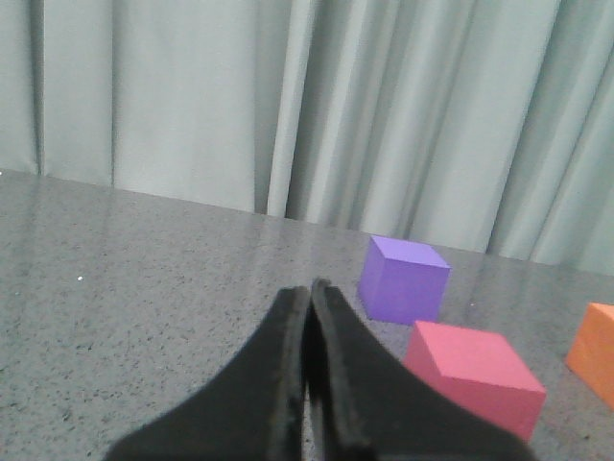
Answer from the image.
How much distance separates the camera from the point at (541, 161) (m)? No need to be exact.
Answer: The camera is 0.68 metres from the point at (541, 161).
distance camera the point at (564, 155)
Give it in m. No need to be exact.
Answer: That's 0.67 metres.
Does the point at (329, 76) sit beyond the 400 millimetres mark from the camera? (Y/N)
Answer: Y
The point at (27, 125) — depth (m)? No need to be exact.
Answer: 0.62 metres, roughly.
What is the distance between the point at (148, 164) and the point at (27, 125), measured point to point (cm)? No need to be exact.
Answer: Estimated: 16 centimetres.
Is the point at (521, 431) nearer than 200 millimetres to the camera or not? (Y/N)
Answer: N
